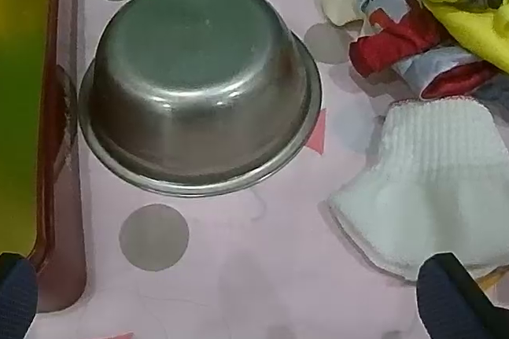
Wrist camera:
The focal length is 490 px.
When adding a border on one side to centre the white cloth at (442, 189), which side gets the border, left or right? right
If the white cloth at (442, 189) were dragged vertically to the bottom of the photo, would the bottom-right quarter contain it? yes
